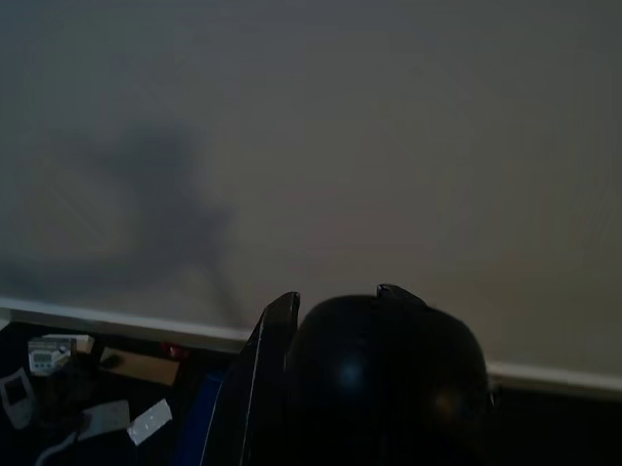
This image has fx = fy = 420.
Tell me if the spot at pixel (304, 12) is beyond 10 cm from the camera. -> yes
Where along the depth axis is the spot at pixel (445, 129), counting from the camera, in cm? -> about 26.2 cm
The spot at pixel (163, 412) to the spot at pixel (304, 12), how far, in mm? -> about 697 mm
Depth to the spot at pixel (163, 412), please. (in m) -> about 0.709 m
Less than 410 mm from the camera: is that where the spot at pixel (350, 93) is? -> yes
